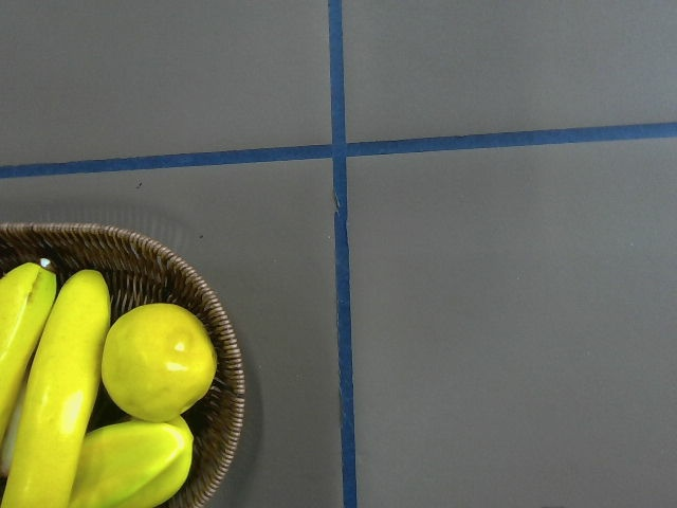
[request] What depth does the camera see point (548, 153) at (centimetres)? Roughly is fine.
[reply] 35 cm
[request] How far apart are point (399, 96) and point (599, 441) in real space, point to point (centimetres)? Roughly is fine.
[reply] 29 cm
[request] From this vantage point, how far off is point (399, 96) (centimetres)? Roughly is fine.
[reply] 36 cm
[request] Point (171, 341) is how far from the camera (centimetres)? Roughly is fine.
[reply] 31 cm
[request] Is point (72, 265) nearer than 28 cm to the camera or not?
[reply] No
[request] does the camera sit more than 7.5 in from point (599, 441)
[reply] Yes
